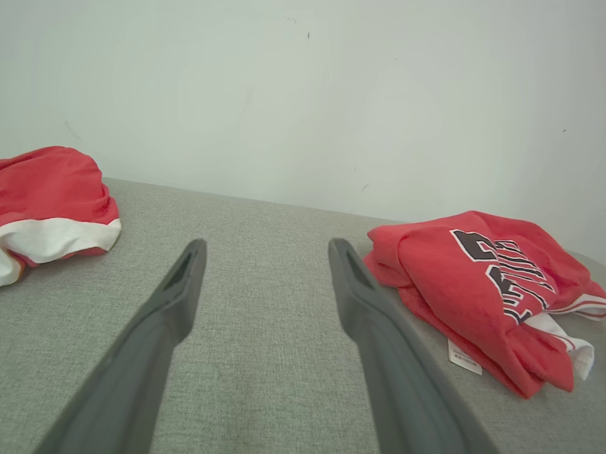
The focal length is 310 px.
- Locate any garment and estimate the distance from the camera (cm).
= [478, 283], 24.1 centimetres
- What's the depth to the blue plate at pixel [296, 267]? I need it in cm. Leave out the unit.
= not found
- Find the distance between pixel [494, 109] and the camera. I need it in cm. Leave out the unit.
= 59.8
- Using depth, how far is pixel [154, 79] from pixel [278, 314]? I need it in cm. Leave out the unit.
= 44.5
